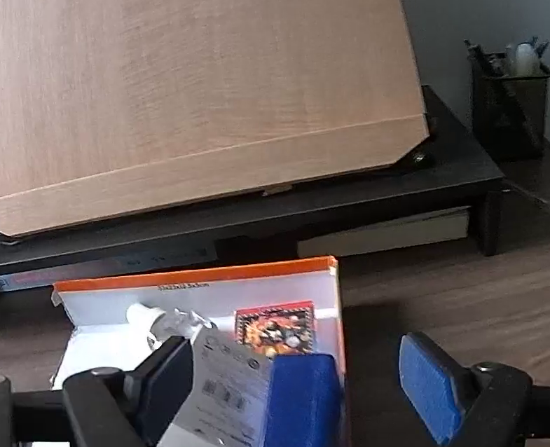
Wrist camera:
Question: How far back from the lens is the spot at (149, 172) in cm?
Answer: about 38.2 centimeters

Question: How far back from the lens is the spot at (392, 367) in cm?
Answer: about 33.2 centimeters

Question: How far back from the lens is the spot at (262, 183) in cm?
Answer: about 37.8 centimeters

